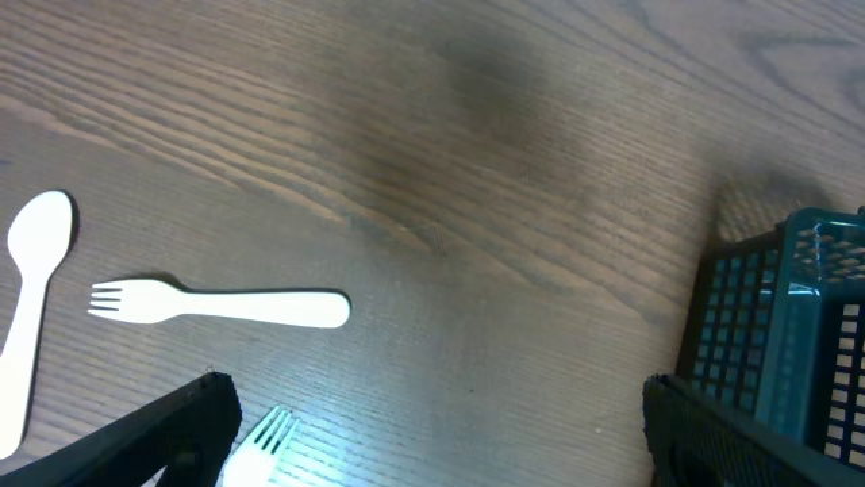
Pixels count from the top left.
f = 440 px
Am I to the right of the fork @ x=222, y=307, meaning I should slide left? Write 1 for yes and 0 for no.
1
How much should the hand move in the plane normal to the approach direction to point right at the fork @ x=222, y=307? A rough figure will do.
The gripper should go 14 centimetres left and 9 centimetres down.
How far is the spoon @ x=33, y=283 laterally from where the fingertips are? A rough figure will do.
25 centimetres left, roughly.
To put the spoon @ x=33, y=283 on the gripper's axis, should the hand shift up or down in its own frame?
Shift down.
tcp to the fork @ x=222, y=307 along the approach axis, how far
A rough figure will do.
16 centimetres.
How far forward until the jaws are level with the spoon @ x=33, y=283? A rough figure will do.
16 centimetres.
